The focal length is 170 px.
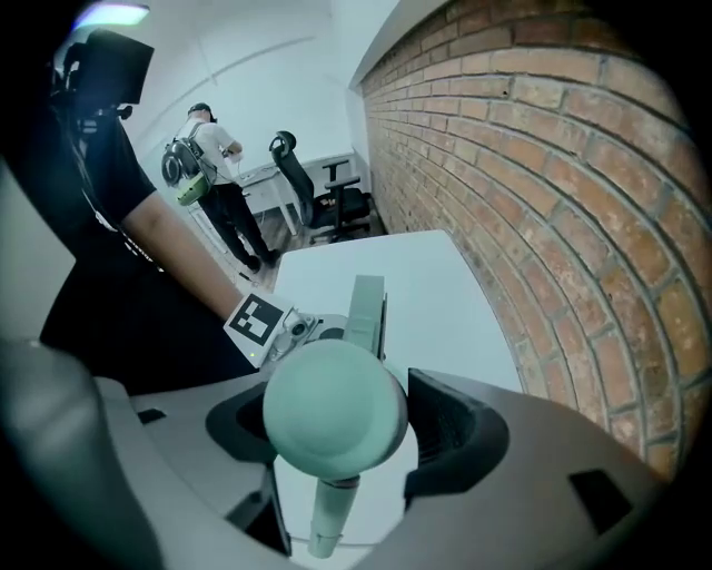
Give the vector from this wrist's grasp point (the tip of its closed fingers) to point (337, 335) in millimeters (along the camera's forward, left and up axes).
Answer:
(116, 12, -11)

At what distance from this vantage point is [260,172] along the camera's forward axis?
1516 mm

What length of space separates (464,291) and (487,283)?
0.064 metres

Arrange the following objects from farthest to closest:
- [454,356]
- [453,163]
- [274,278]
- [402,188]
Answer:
[274,278] > [402,188] > [453,163] > [454,356]

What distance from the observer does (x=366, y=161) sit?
5.820 ft

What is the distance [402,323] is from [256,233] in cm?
156.7

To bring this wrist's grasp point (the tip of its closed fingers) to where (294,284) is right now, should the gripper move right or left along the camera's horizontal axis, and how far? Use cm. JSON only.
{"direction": "left", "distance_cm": 16.8}

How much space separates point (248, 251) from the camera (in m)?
1.797

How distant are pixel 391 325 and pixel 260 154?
96.33 inches

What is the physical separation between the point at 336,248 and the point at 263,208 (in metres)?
2.468

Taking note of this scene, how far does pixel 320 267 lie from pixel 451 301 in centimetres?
38.4

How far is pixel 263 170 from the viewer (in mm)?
1530

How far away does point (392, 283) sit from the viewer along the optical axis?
44.4cm

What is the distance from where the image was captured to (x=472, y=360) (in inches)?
11.83

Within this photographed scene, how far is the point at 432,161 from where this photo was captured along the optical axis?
19.54 inches

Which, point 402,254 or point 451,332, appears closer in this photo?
point 451,332

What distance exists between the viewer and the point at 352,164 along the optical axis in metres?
1.487

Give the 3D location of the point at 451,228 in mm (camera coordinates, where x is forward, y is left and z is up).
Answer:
(496, -333, 202)

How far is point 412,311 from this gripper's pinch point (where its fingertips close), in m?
0.323

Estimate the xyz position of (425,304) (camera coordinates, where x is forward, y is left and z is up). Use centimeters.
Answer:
(39.4, -18.3, -3.9)

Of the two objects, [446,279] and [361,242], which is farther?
[361,242]

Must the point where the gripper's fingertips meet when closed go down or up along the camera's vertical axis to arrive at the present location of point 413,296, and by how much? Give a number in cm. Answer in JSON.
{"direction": "up", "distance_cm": 3.3}

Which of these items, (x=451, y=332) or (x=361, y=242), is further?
(x=361, y=242)

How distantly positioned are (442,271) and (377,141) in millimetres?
1411

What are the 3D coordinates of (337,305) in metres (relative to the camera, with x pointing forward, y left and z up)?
(0.431, 0.036, -0.043)

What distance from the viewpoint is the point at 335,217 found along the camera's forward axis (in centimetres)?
124.4

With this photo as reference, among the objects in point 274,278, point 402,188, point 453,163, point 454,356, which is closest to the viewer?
point 454,356
